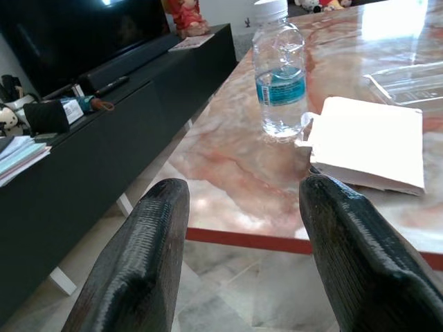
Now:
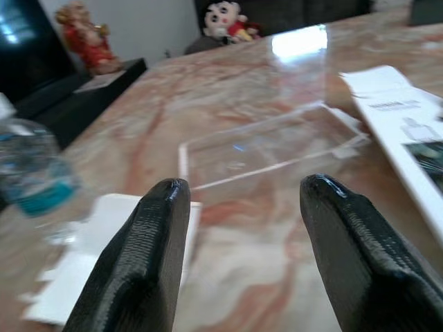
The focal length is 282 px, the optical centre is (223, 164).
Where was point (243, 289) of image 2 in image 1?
out of view
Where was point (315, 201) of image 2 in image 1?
on the gripper
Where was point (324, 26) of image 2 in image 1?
out of view
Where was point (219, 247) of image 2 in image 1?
out of view
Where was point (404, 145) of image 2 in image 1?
out of view
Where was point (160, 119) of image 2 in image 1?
[314, 61]
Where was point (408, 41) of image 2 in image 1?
out of view
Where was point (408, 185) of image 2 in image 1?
out of view
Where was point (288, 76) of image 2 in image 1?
out of view
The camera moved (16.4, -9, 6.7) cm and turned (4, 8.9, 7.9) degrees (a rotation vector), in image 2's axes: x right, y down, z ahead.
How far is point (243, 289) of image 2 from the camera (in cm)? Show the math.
In image 1: out of view, so can't triangulate
Depth ≈ 18.6 cm
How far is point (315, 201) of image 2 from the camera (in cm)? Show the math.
In image 1: it moves with the camera, so can't triangulate
Depth ≈ 9.1 cm
